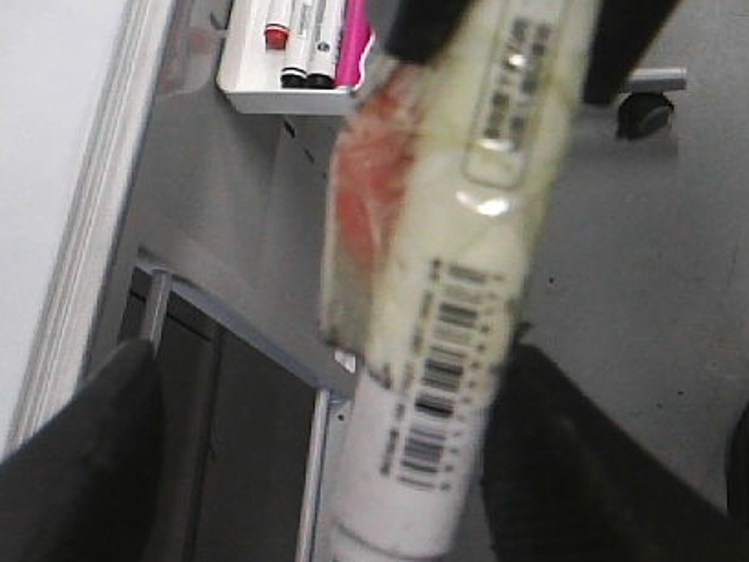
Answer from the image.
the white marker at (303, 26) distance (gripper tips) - 40.9 cm
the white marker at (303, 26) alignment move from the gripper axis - 0.8 cm to the left; 4.2 cm down
